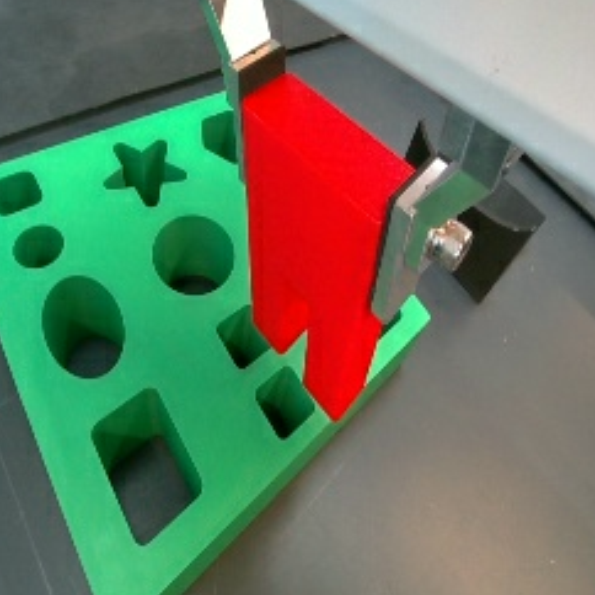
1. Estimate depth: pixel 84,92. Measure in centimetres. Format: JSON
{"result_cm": 35.4}
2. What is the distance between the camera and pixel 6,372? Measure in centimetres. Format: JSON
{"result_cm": 23.9}
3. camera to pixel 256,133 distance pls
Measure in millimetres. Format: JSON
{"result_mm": 132}
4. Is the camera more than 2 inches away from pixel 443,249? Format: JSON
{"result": true}
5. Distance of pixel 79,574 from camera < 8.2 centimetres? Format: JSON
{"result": false}
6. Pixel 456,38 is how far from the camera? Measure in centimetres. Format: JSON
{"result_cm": 6.9}
